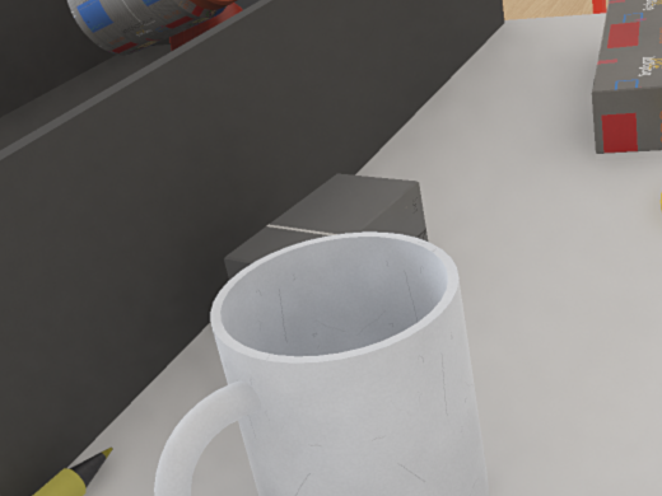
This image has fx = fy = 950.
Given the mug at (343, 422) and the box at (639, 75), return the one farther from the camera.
The box

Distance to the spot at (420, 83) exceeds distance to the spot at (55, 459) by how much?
11.5 in

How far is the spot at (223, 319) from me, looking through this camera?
11.3 in

